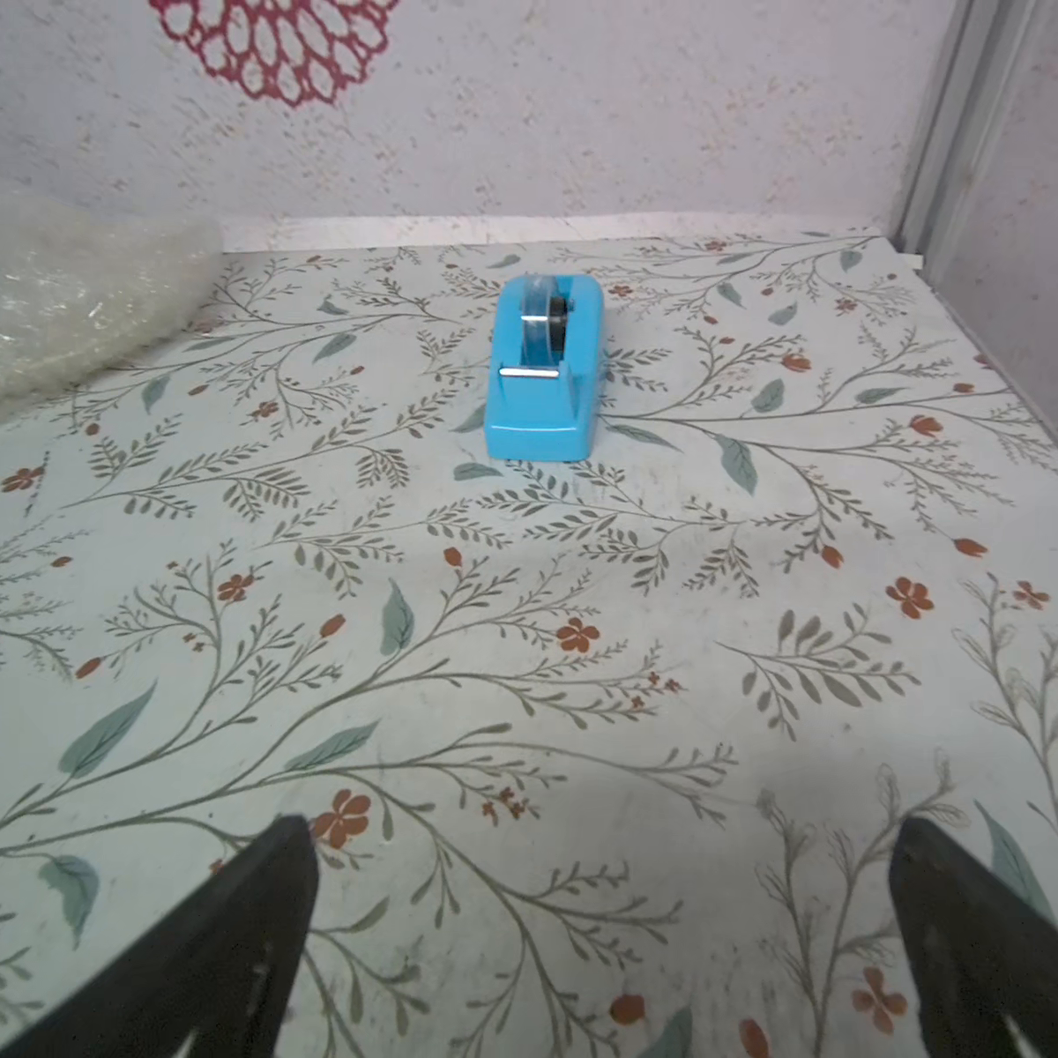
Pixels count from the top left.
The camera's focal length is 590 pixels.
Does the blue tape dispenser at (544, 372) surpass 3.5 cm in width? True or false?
True
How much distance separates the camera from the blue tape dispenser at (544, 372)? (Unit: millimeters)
259
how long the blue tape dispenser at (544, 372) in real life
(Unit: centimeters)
9.0
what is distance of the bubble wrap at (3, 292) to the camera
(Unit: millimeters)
301
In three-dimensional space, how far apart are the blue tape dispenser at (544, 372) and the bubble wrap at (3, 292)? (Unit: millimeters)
287
